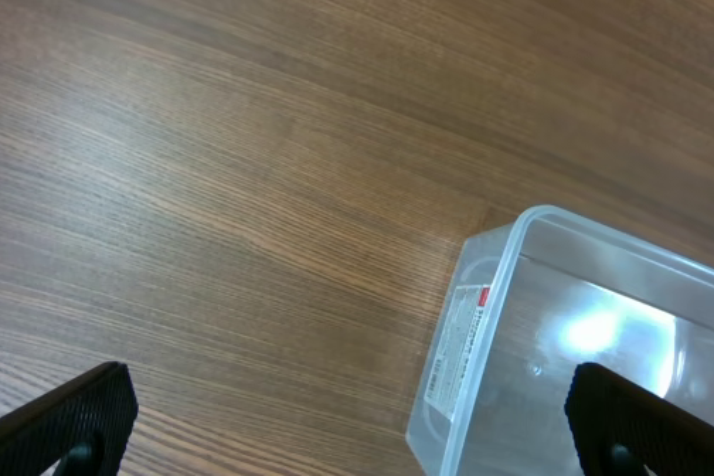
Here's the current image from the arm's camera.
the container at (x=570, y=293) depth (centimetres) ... 36.7
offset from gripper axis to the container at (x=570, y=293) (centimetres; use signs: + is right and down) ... (17.3, 14.1)
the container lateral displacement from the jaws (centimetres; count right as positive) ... 17.3
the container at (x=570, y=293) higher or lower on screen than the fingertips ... higher
